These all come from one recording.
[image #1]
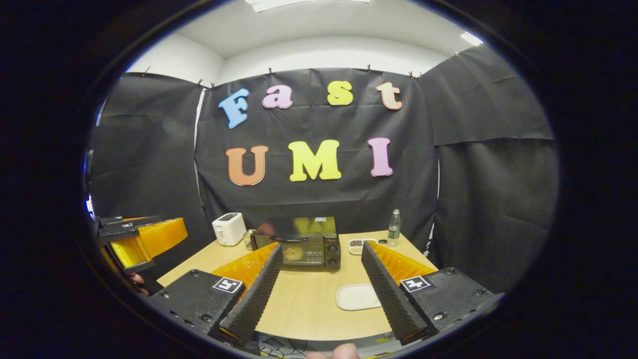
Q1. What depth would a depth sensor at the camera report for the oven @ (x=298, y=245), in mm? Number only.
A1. 556

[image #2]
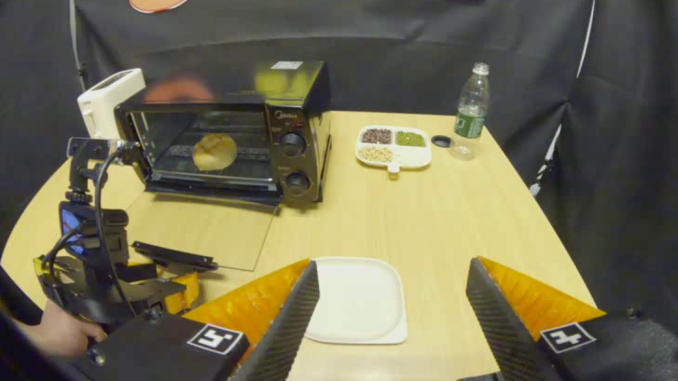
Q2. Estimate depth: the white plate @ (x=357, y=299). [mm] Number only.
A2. 351

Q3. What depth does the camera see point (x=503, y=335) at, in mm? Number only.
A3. 87

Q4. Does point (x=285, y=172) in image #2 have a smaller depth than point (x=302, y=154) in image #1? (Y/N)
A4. Y.

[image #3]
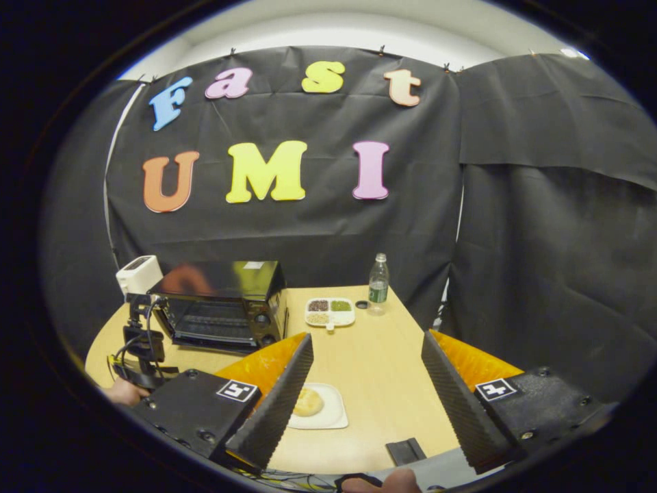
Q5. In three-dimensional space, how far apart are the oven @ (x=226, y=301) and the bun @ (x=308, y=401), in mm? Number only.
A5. 283

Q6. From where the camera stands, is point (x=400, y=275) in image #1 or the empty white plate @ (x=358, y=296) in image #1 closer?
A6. point (x=400, y=275) in image #1

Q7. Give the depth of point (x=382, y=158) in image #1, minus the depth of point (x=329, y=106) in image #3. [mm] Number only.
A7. 238

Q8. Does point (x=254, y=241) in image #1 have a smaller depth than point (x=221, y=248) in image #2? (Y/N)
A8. N.

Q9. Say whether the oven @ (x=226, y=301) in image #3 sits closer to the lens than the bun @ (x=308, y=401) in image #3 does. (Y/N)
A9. N.

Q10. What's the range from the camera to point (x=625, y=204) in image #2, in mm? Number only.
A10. 534

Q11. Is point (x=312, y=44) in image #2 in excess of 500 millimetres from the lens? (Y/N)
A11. Y.

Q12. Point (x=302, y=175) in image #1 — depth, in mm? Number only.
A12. 1089

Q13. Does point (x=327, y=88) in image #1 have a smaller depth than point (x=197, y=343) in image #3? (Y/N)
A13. N.

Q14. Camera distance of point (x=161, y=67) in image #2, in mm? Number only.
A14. 775

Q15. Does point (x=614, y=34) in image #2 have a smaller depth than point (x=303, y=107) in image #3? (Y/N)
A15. Y.

